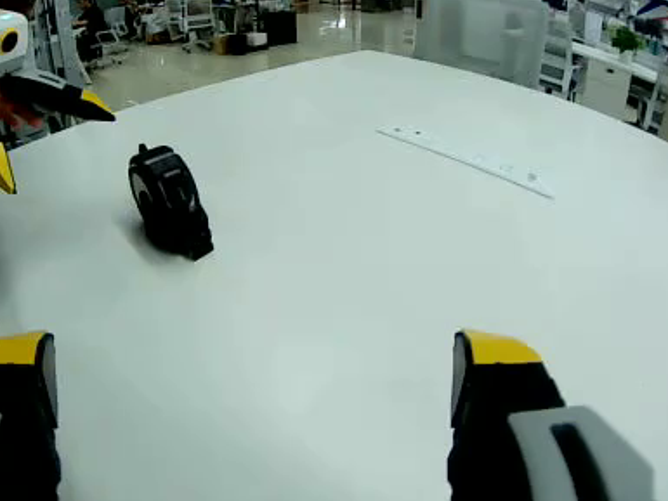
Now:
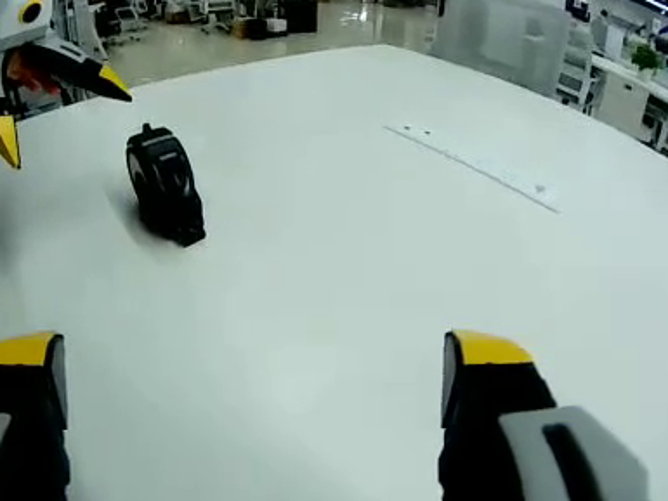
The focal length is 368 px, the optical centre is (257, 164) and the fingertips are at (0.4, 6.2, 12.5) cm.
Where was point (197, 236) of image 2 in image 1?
[205, 249]
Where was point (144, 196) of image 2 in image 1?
[149, 213]
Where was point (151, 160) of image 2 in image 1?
[156, 178]
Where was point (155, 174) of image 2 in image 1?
[160, 191]
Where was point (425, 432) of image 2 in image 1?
[431, 433]
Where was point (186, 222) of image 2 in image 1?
[193, 236]
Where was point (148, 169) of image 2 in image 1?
[153, 186]
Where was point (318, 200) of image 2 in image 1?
[318, 206]
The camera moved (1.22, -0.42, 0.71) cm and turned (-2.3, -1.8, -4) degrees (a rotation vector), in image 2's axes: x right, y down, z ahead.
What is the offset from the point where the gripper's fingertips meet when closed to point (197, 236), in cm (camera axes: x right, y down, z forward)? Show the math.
Match in image 1: (205, 249)
Lens distortion: small
With the camera's turn undone = (205, 249) rotated by (2.3, 1.8, 4) degrees = (212, 230)
Disparity in x = 212 - 197 = 15 px
Pixels from centre = 212 - 257 = -45 px
Depth = (focal length · move right - pixels from centre · move ahead) / disparity = (368 · 1.22 - (-45) · 0.71) / 15 = (448.96 - (-31.95)) / 15 = 480.91 / 15 = 32.1 cm
Right of the camera ≈ -5.4 cm
Down from the camera ≈ 6.4 cm
Offset = (right, down, depth) - fingertips = (-5.4, 6.4, 32.1) - (0.4, 6.2, 12.5) = (-5.8, 0.2, 19.6) cm
Between the fingers? no
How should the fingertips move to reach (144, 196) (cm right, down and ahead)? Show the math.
Match in image 1: (149, 213)
Lens distortion: small
With the camera's turn undone = (149, 213) rotated by (2.3, 1.8, 4) degrees = (159, 191)
Disparity in x = 159 - 144 = 15 px
Pixels from centre = 159 - 257 = -98 px
Depth = (focal length · move right - pixels from centre · move ahead) / disparity = (368 · 1.22 - (-98) · 0.71) / 15 = (448.96 - (-69.58)) / 15 = 518.54 / 15 = 34.6 cm
Right of the camera ≈ -11.0 cm
Down from the camera ≈ 3.2 cm
Offset = (right, down, depth) - fingertips = (-11.0, 3.2, 34.6) - (0.4, 6.2, 12.5) = (-11.4, -3.0, 22.1) cm
Between the fingers? no
